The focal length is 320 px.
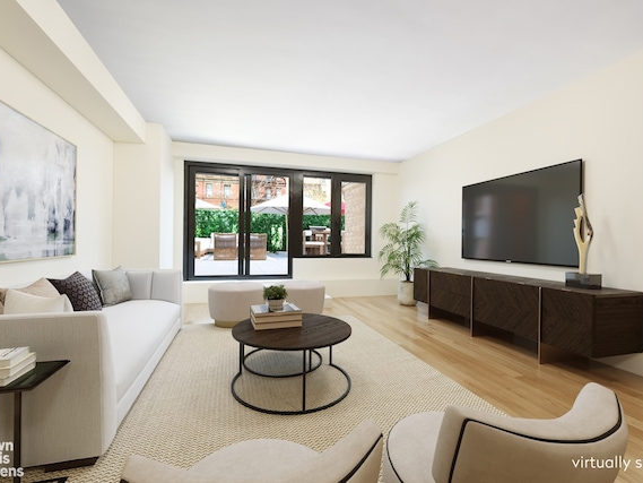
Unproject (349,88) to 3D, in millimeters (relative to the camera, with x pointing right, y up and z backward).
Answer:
(298, 1582, -3330)

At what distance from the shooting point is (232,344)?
132 inches

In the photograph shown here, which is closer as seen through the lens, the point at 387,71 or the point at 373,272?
the point at 387,71

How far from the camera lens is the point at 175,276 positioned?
144 inches

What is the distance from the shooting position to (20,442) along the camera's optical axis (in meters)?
1.46

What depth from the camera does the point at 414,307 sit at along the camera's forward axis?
5245mm

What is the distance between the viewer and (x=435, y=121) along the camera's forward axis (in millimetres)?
4167

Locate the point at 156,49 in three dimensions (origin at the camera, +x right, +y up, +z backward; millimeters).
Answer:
(-1363, 1594, -2731)

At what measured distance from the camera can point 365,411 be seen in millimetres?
2043

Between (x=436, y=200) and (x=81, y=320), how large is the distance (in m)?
4.83

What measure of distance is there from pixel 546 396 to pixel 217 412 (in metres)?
2.25

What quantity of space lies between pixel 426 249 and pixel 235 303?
326cm

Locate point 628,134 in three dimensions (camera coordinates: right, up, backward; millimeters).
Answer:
(2605, 910, -2622)

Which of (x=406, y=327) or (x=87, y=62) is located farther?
(x=406, y=327)

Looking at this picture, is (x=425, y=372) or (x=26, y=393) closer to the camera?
(x=26, y=393)

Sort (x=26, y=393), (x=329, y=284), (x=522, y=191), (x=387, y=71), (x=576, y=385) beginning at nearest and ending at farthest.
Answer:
(x=26, y=393) → (x=576, y=385) → (x=387, y=71) → (x=522, y=191) → (x=329, y=284)

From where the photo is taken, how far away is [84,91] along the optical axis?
292 centimetres

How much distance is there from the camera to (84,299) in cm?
267

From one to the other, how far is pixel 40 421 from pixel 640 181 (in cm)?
425

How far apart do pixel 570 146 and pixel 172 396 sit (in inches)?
162

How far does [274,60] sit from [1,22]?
68.4 inches

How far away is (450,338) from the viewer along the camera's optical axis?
3571 millimetres

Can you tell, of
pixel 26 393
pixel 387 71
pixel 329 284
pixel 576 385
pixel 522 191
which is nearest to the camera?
pixel 26 393
